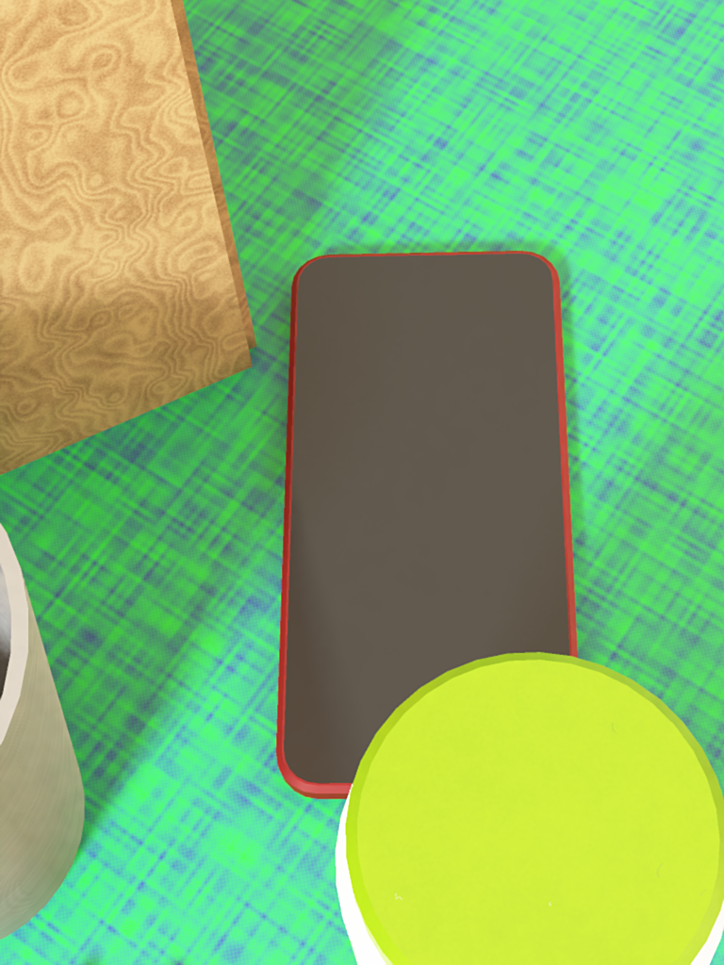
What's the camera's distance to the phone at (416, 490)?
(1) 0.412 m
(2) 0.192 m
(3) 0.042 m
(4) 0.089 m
(1) 0.412 m
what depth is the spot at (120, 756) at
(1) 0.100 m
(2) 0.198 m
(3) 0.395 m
(3) 0.395 m
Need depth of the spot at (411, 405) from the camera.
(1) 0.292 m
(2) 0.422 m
(2) 0.422 m
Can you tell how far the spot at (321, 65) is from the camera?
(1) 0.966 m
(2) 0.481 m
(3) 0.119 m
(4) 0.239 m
(2) 0.481 m
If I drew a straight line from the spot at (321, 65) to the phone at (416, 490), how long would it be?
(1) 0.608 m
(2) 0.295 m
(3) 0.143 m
(3) 0.143 m
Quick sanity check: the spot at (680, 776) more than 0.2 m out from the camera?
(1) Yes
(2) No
(1) Yes
